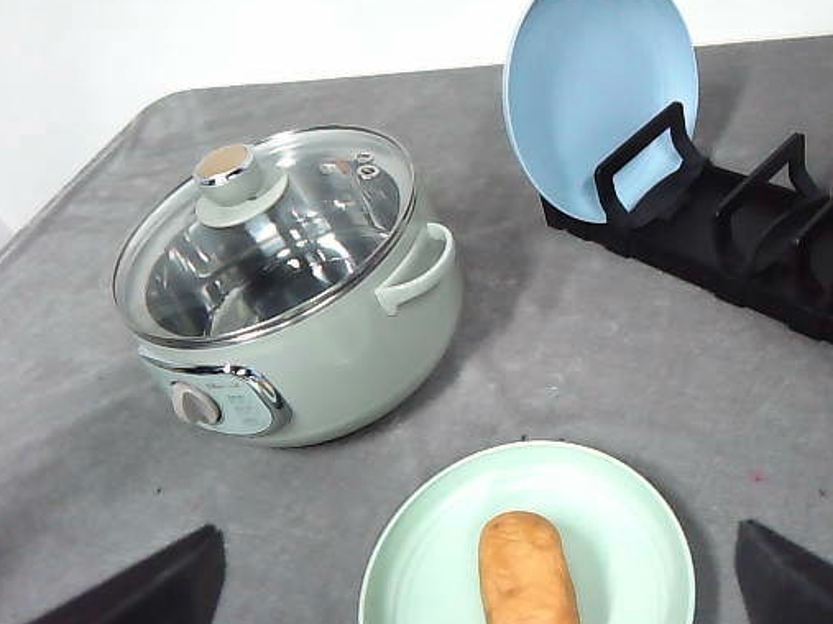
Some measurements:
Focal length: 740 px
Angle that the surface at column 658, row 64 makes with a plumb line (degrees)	27°
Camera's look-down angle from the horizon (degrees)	41°
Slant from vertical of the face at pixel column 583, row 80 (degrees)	18°
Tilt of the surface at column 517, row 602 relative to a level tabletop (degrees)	7°
